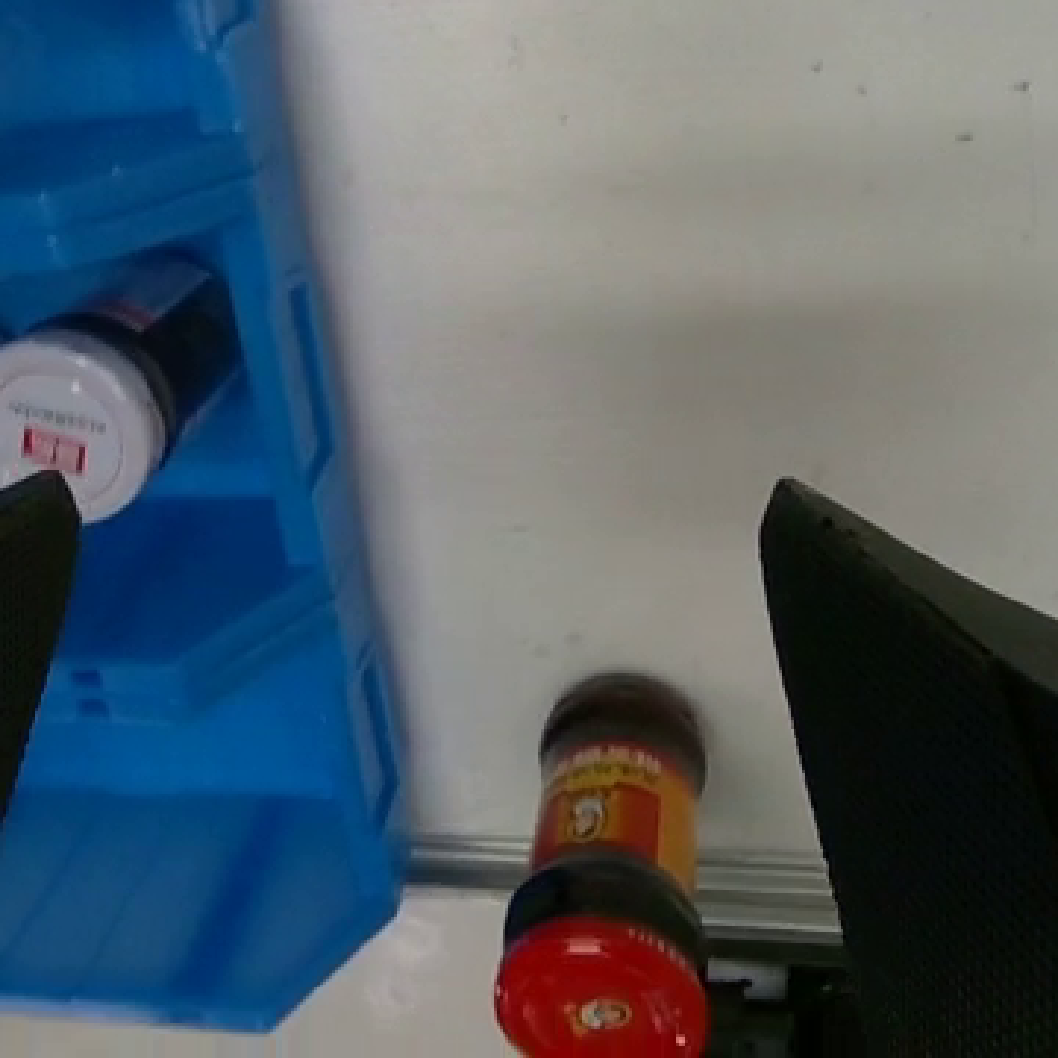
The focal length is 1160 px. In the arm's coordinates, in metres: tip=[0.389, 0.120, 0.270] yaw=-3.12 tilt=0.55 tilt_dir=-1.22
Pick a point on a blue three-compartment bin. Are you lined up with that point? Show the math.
Blue three-compartment bin: at (24, 124)
Going straight down, the gripper lands at: (599, 148)
Gap right in the picture ≈ -0.209 m
Gap up in the picture ≈ 0.001 m
Picture right, in the arm's axes = (cos(yaw), sin(yaw)) = (cos(-3.12), sin(-3.12)) = (-1.000, -0.022)
Picture up, in the arm's axes = (-sin(yaw), cos(yaw)) = (0.022, -1.000)
Move = gap right · picture right + gap up · picture up = -0.209 · (-1.000, -0.022) + 0.001 · (0.022, -1.000) = (0.209, 0.004) m
New position = tip + move = (0.389, 0.120) + (0.209, 0.004) = (0.598, 0.124) m
Length of the move = √(0.209² + 0.004²) = 0.209 m
Lined up (within 0.02 m)? 0.209 ≥ 0.02, so no
